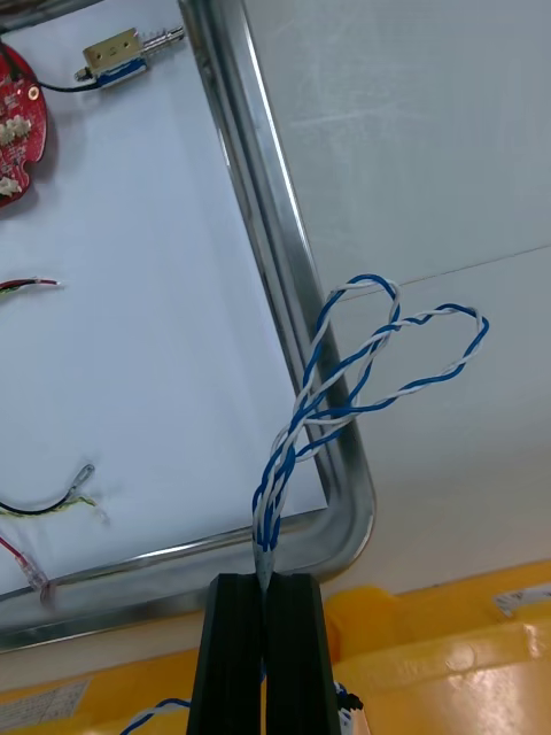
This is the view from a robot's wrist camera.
How far is the spot at pixel x=466, y=265 from where the picture was taken? Answer: 237 millimeters.
How far is the spot at pixel x=131, y=76 from where the picture was taken? Answer: 242 millimeters.
How far is the spot at pixel x=442, y=292 from where the picture was taken? Answer: 239 millimeters.
How far is the spot at pixel x=336, y=602 from where the picture was taken? Answer: 242 millimeters.
